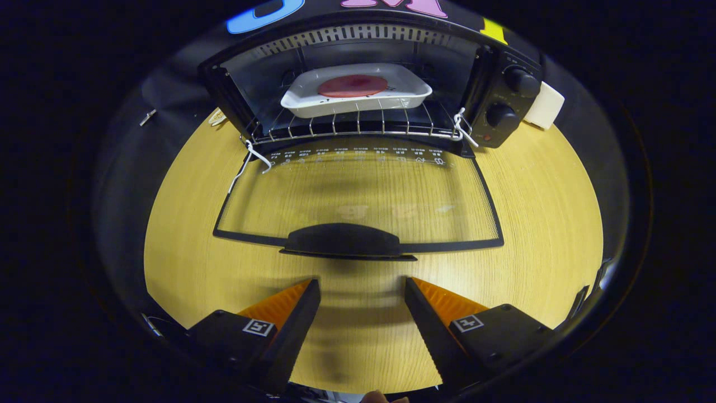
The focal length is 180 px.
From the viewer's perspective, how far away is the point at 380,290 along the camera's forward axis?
15.2 cm

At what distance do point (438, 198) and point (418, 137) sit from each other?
0.078 metres

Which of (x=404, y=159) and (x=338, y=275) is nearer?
(x=338, y=275)

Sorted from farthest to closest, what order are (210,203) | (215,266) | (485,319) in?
(210,203) > (215,266) > (485,319)

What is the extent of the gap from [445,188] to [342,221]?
0.396ft

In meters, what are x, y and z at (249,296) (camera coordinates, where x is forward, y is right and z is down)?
(0.152, -0.127, 0.111)

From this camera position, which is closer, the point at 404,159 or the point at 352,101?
the point at 352,101

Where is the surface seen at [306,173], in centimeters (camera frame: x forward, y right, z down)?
(20.8, -6.7, -4.8)

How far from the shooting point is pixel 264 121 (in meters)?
0.187

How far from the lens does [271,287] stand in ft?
0.514

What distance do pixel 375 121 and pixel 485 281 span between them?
8.70 inches

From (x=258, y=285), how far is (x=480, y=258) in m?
0.238

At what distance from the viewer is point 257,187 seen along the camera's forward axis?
20.7 cm

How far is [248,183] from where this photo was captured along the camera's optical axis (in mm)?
211

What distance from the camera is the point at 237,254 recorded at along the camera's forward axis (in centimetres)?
17.3

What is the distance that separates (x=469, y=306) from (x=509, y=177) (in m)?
0.213

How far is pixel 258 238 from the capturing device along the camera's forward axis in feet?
0.575

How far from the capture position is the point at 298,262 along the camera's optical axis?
168mm

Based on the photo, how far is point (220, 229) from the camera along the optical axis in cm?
18.4

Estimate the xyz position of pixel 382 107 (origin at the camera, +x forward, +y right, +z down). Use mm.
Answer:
(149, 18, -111)

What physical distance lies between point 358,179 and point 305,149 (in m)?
0.093

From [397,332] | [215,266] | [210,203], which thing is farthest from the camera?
[210,203]

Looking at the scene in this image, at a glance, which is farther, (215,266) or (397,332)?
(215,266)
